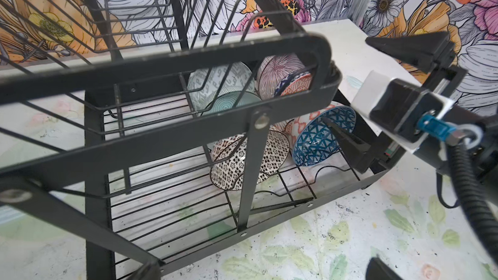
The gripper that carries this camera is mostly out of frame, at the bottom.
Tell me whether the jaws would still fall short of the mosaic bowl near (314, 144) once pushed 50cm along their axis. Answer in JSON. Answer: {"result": false}
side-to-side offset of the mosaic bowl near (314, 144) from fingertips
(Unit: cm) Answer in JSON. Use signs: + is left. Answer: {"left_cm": -8.4}
